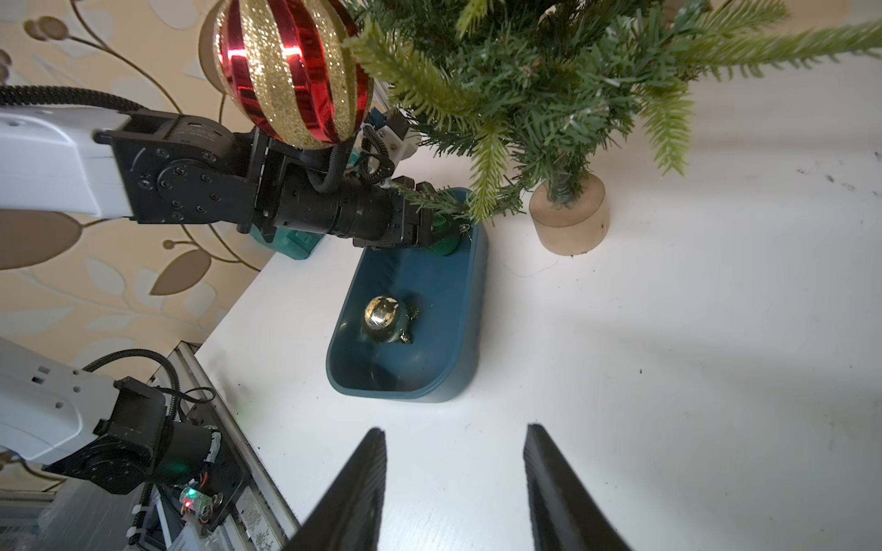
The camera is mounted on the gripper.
[request] fingertips to the dark blue tray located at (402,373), forward component along the gripper's pointing direction only?
[reply] approximately 21.3cm
[request] If the end effector should aim straight at the red ornament, what in-plane move is needed?
[reply] left: 7.6cm and up: 9.6cm
[request] Sideways distance, fingertips to the dark blue tray?
[reply] left: 5.6cm
[request] How far must the jaws travel forward to reach the level of the red ornament?
[reply] approximately 11.1cm
